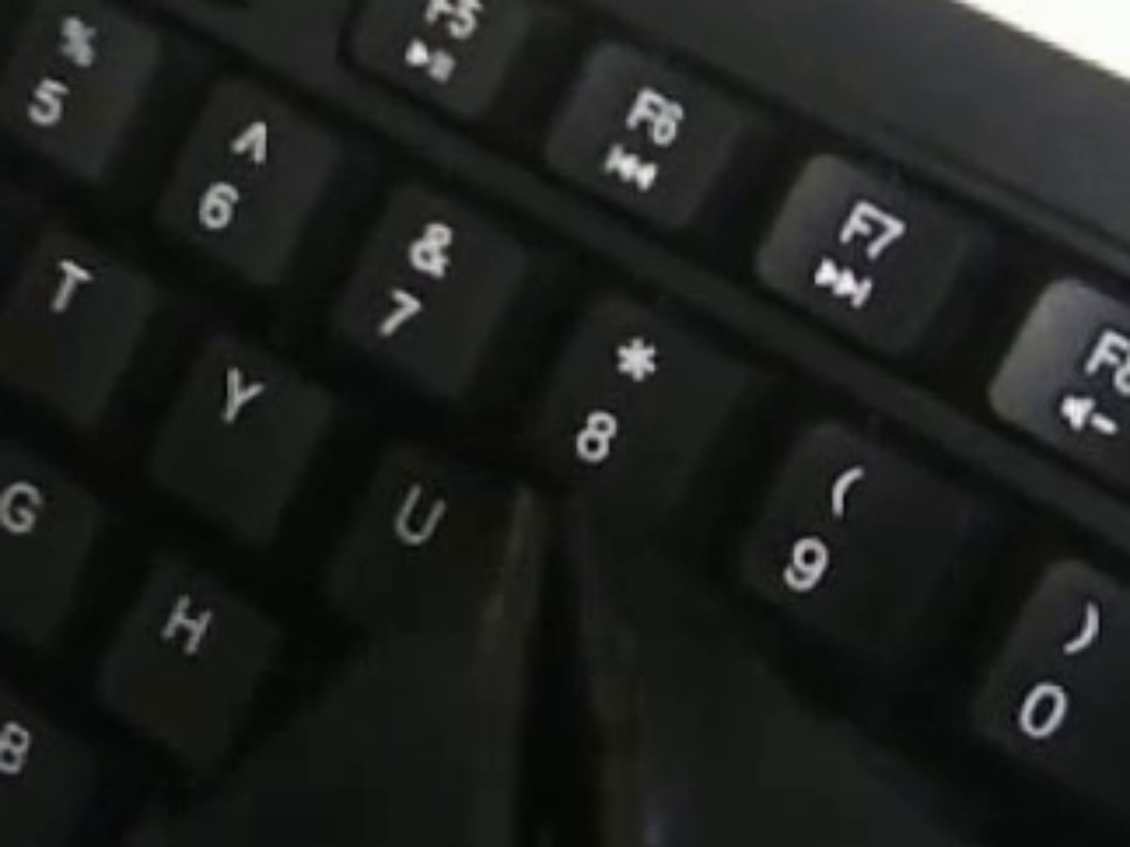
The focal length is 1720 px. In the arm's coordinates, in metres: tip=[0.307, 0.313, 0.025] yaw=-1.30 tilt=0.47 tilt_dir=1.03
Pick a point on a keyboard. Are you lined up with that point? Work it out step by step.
Keyboard: pixel (68, 145)
Where the gripper would land: (611, 639)
Offset right in the picture: about -0.052 m
Offset up in the picture: about 0.038 m
Picture right, in the arm's axes = (cos(yaw), sin(yaw)) = (cos(-1.30), sin(-1.30)) = (0.267, -0.964)
Picture up, in the arm's axes = (-sin(yaw), cos(yaw)) = (0.964, 0.267)
Move = offset right * picture right + offset up * picture up = -0.052 * (0.267, -0.964) + 0.038 * (0.964, 0.267) = (0.023, 0.060) m
Target = tip + move = (0.307, 0.313) + (0.023, 0.060) = (0.330, 0.373) m
Length of the move = sqrt(0.023^2 + 0.060^2) = 0.064 m
Lined up (within 0.02 m)? 0.064 >= 0.02, so no
